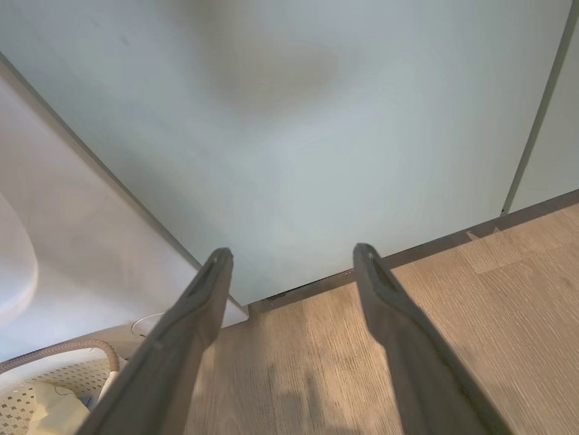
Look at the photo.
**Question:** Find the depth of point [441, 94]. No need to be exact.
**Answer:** 27 cm

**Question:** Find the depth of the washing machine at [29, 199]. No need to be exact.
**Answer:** 25 cm

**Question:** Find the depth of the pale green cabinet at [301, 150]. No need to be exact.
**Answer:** 28 cm

